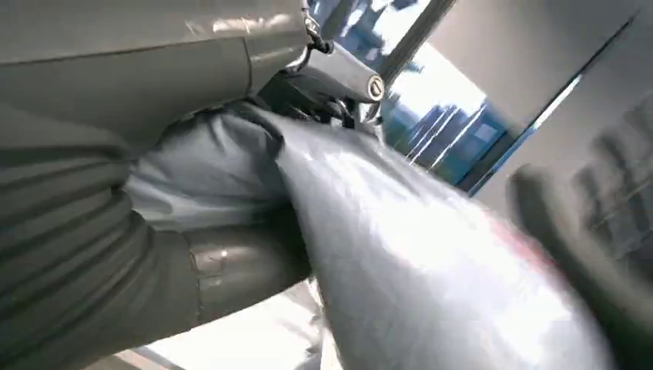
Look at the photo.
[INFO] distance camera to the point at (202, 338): 218 millimeters
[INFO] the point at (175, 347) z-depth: 202 millimeters
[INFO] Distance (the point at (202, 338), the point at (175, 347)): 19 millimeters
